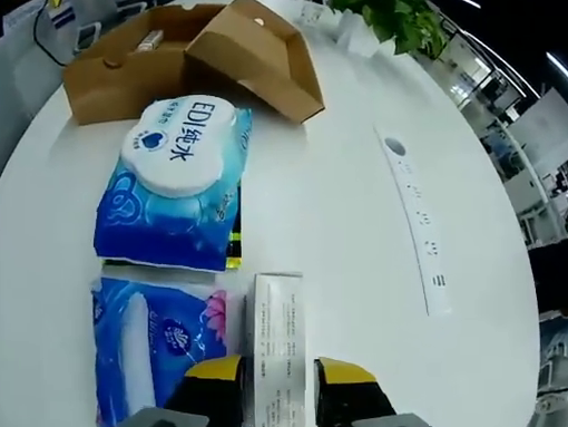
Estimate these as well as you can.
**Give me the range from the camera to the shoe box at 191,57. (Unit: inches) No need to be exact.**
Looks like 7in.

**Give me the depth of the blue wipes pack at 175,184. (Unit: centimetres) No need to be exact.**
The depth is 12cm.

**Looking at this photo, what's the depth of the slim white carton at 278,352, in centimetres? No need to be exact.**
Its depth is about 10cm.

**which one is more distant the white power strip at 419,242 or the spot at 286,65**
Looks like the spot at 286,65.

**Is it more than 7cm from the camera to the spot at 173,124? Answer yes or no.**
Yes.

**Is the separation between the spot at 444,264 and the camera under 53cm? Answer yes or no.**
Yes.

